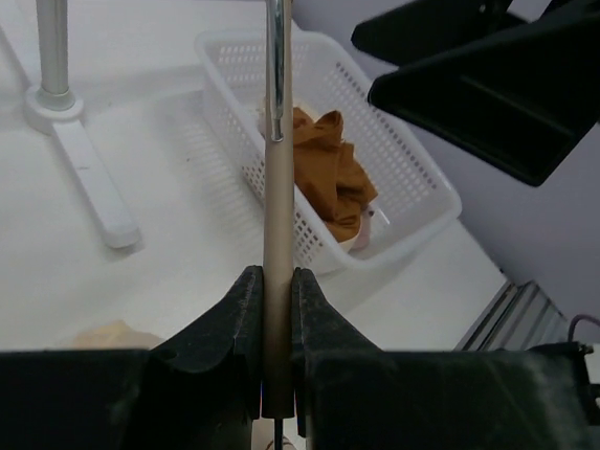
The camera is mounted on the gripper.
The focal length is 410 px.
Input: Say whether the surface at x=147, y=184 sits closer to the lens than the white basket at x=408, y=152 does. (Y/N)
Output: Y
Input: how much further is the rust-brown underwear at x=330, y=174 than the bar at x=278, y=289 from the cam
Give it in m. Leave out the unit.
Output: 0.371
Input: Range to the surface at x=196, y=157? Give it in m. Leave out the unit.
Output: 0.520
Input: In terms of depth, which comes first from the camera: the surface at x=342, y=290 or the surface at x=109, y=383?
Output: surface at x=109, y=383
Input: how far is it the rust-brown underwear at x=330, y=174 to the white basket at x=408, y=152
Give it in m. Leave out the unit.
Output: 0.157
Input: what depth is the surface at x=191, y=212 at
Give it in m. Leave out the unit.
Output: 0.472
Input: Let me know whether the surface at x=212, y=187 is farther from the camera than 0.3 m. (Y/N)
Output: Y
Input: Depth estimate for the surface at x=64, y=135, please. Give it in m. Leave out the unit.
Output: 0.426
